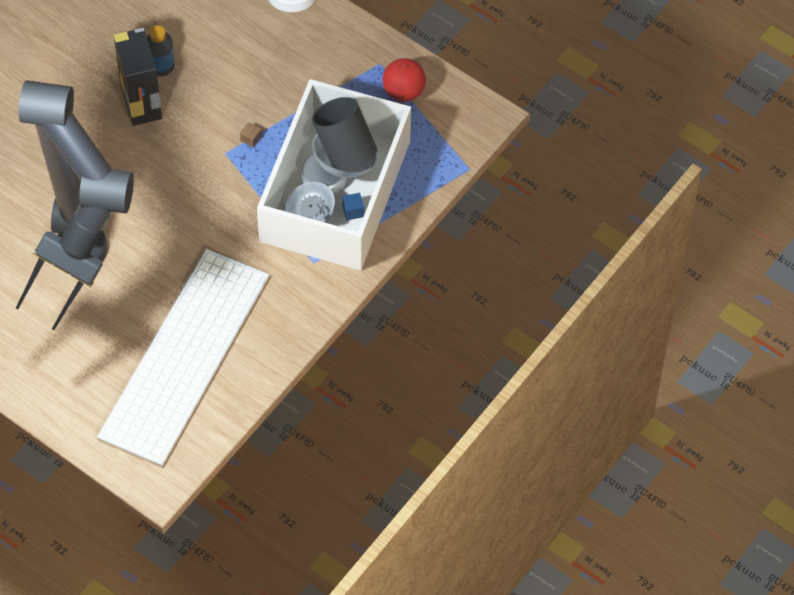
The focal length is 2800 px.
Give the depth of the point at (206,321) relative to the camera. A rough figure will do. Spell it out.
Answer: Five hundred twelve centimetres
What is the distance between the camera and the keyboard at (183,358)? A rough figure will do. Spell it out.
Answer: Five hundred seven centimetres
Q: distance between the cube at (251,135) and the bottle at (161,50)? A rough figure will do. Spell it out.
Answer: Twenty-four centimetres
Which is farther away in this picture, the point at (553,583) or the point at (68,131)?
Answer: The point at (553,583)
Based on this photo, what's the distance between the keyboard at (183,358) and the point at (553,583)? A rough figure will do. Spell it out.
Answer: One hundred twelve centimetres
